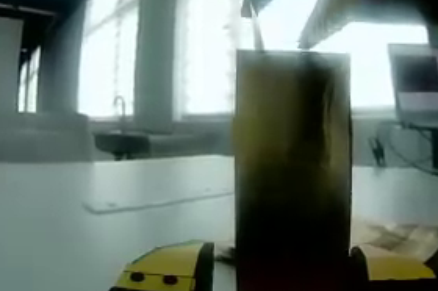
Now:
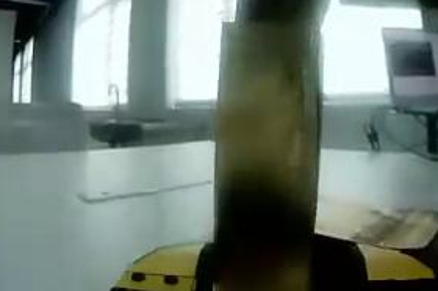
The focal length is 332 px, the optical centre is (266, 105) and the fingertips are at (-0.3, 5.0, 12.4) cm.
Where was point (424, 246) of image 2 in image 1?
[428, 259]
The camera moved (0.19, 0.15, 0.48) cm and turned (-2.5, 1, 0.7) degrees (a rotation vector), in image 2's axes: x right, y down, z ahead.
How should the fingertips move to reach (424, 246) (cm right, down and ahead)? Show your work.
Match in image 1: (428, 259)
Lens distortion: too large to triangulate
Depth by eye ~ 20.3 cm
Right of the camera ~ 11.4 cm
Down from the camera ~ 10.1 cm
From the fingertips = (right, down, depth) - fingertips = (11.4, 10.1, 20.3) - (-0.3, 5.0, 12.4) = (11.7, 5.1, 7.9) cm
Would the fingertips close on that exact spot? no
